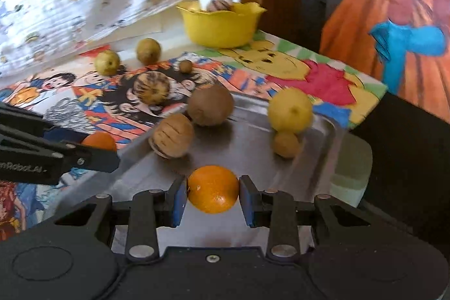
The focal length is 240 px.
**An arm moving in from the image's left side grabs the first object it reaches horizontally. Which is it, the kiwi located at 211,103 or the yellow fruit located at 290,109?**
The kiwi

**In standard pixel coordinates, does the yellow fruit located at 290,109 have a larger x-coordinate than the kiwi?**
Yes

